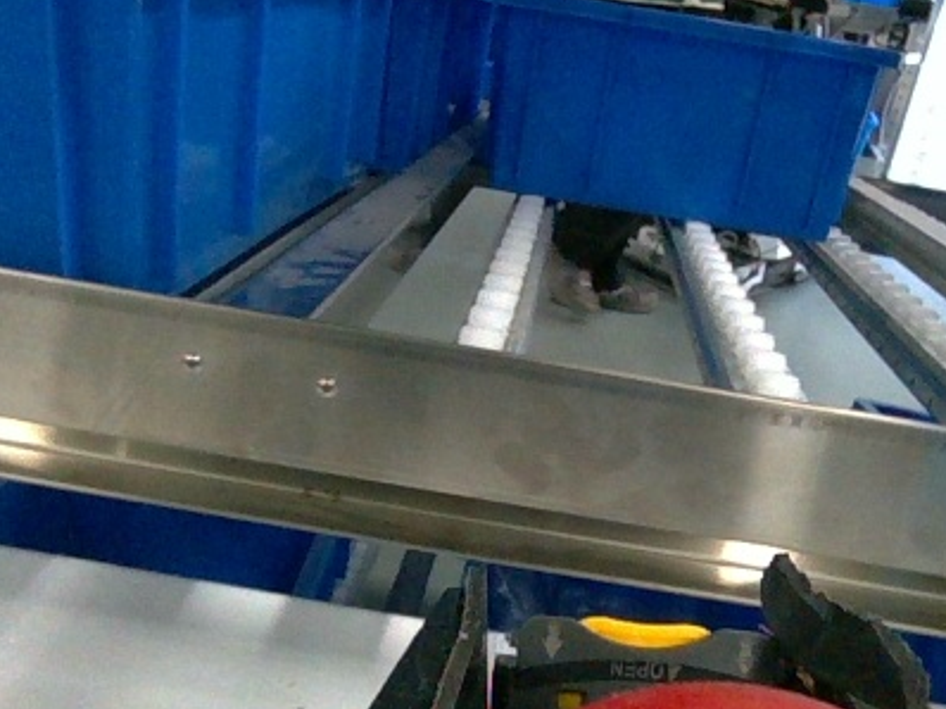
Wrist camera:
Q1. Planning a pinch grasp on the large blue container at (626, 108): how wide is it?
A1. 0.171 m.

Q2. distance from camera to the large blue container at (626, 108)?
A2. 0.841 m.

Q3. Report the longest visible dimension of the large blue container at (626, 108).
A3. 0.326 m.

